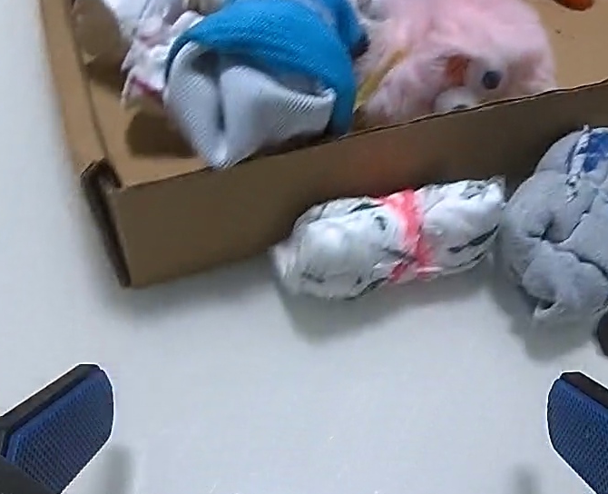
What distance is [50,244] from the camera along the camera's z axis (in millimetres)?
207

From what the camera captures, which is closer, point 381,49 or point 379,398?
point 379,398

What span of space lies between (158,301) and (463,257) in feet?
0.296

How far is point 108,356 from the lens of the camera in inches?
7.22

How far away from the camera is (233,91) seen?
0.161 m

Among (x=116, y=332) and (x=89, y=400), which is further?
(x=116, y=332)

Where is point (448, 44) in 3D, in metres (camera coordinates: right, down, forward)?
(0.043, -0.061, 0.194)

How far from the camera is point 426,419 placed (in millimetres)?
176

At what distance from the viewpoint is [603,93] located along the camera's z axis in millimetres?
204

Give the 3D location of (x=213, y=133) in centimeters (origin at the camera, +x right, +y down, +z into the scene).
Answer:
(-2.3, -2.8, 16.6)

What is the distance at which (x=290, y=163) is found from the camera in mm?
176

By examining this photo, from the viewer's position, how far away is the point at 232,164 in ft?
0.553

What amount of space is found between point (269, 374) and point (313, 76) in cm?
8.0

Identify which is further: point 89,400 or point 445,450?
point 445,450

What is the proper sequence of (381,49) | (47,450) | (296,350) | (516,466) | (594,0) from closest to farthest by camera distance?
(47,450) → (516,466) → (296,350) → (381,49) → (594,0)

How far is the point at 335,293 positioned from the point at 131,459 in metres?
0.072

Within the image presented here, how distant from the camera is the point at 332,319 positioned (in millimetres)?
195

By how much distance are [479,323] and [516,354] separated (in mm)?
15

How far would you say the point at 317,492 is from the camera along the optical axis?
162mm

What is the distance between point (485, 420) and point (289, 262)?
0.070m

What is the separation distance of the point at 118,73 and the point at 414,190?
0.131m

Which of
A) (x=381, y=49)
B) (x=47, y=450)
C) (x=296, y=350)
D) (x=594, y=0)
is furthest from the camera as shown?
(x=594, y=0)

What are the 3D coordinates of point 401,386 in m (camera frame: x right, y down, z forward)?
(0.027, 0.038, 0.182)
